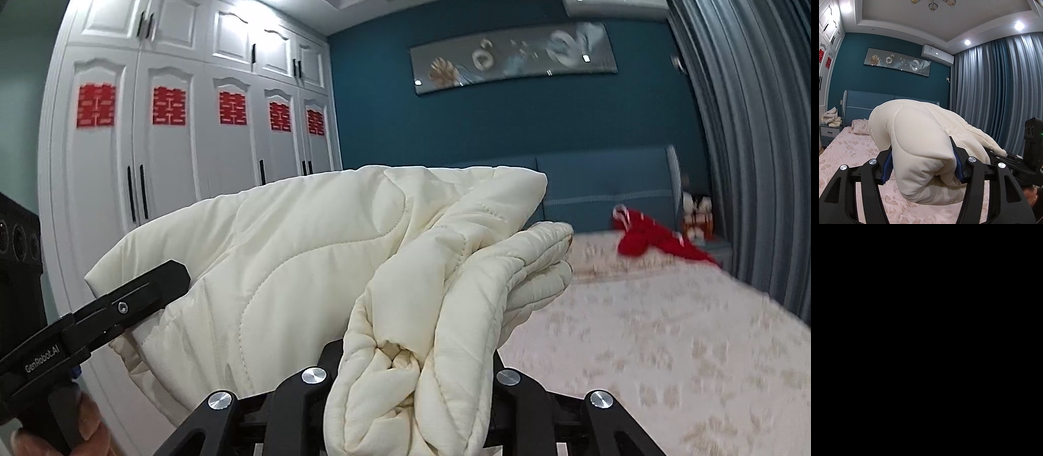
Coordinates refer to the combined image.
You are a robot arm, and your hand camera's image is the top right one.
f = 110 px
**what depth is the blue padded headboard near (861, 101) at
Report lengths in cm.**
150.8 cm.

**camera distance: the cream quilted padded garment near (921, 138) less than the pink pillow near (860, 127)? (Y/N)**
Y.

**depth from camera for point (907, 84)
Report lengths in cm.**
206.3 cm.

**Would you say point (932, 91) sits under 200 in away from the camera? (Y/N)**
Y.

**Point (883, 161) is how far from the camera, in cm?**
7.7 cm.

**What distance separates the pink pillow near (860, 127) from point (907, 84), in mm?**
1259 mm.

